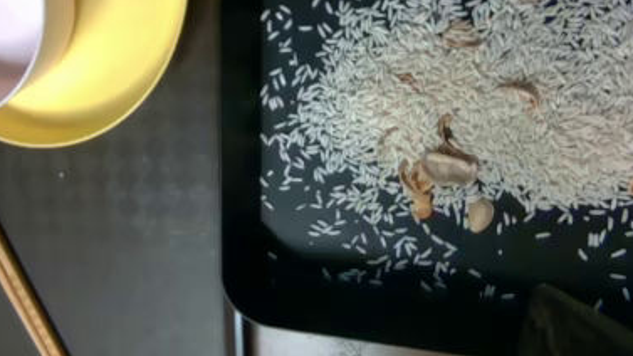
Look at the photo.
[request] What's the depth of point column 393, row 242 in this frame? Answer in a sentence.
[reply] It's about 0.292 m away.
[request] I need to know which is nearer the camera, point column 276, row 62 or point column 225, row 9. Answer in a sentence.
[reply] It's point column 225, row 9.
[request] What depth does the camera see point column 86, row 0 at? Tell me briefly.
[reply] Depth: 0.276 m.
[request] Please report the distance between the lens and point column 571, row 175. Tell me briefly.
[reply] Maybe 0.268 m.
